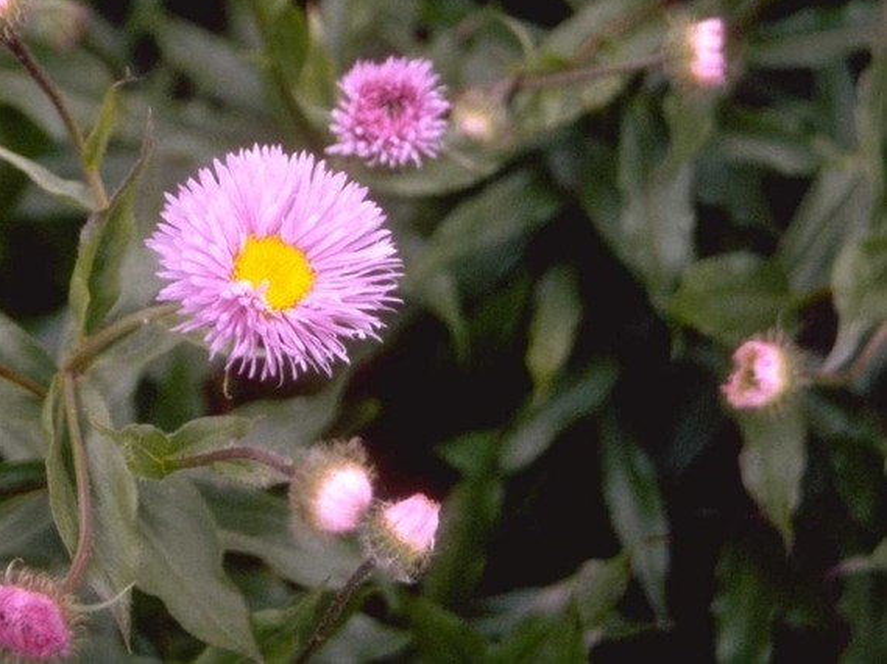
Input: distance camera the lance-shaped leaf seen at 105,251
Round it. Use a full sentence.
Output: The depth at the lance-shaped leaf seen at 105,251 is 0.35 m.
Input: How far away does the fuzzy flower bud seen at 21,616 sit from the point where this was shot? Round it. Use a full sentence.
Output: The fuzzy flower bud seen at 21,616 appears at a camera distance of 0.31 m.
